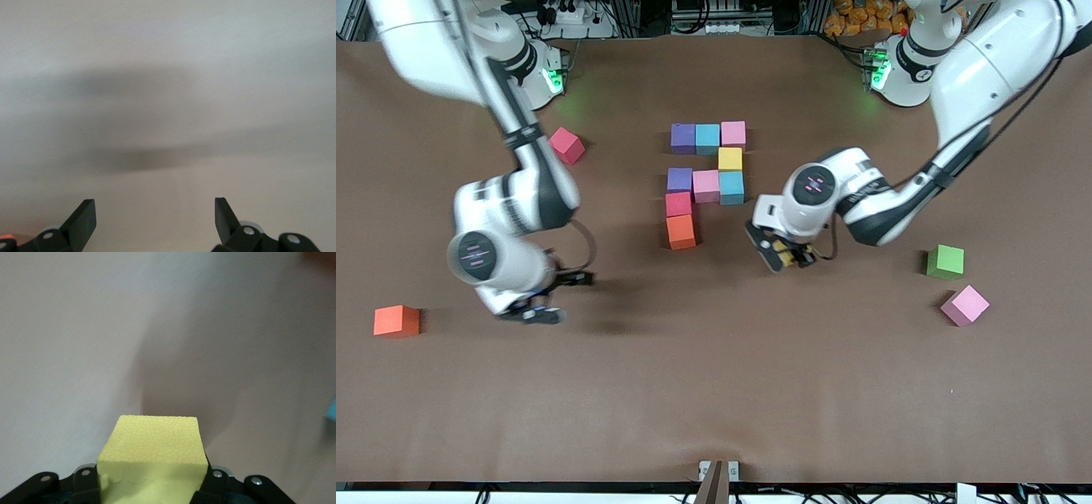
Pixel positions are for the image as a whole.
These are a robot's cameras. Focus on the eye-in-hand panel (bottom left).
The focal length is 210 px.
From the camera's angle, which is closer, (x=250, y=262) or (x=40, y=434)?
(x=250, y=262)

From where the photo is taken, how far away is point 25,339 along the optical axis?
0.184 meters

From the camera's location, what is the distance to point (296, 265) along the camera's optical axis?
0.178 m

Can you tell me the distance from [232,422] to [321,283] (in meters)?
0.146

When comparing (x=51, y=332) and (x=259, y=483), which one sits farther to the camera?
(x=51, y=332)

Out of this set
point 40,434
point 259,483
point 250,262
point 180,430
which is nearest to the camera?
point 259,483

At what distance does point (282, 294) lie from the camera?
0.598ft

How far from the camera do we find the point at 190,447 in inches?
5.10

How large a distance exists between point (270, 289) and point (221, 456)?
163 millimetres

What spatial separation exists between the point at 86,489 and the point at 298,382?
19.7cm

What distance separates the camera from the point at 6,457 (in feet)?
0.664

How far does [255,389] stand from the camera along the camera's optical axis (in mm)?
196

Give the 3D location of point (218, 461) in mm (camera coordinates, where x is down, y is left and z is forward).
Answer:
(84, -51, 208)

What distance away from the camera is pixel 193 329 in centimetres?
18.6

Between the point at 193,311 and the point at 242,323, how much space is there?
4.5cm

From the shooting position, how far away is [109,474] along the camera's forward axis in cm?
11.4

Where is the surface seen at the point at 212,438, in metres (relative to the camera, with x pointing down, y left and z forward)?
(0.059, -0.044, 0.204)
